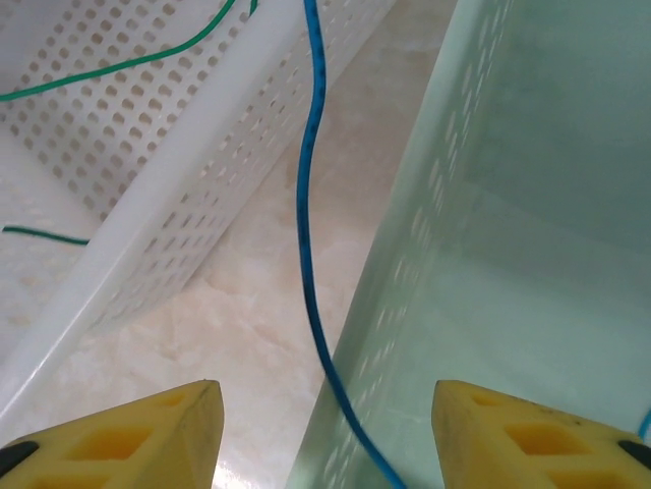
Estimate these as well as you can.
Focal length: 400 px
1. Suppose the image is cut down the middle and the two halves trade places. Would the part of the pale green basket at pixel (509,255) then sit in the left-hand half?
yes
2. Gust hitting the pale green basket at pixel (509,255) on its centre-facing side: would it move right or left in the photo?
right
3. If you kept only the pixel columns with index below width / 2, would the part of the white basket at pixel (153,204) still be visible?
yes
